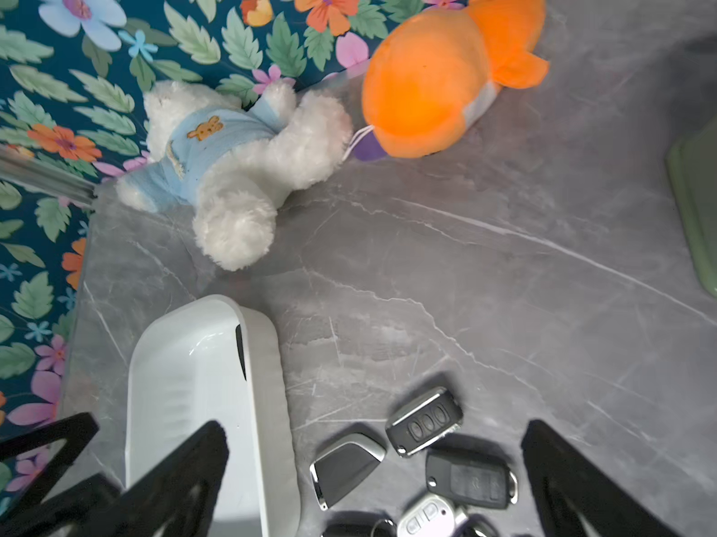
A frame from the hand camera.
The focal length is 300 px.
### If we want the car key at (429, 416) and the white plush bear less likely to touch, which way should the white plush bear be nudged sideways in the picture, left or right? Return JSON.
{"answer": "left"}

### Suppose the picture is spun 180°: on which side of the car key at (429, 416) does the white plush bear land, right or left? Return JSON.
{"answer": "right"}

